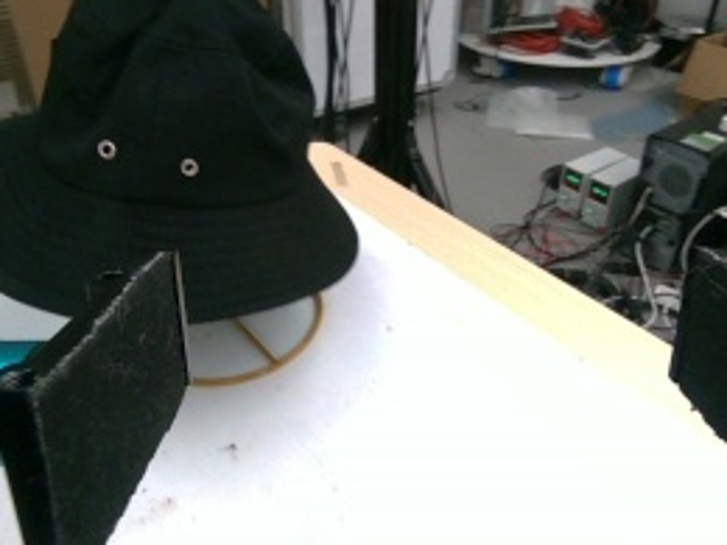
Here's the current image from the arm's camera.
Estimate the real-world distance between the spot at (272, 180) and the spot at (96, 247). 4.2in
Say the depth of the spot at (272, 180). 14.7in
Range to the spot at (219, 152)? 13.3in
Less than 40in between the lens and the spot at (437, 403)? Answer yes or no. yes
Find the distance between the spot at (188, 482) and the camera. 15.0in
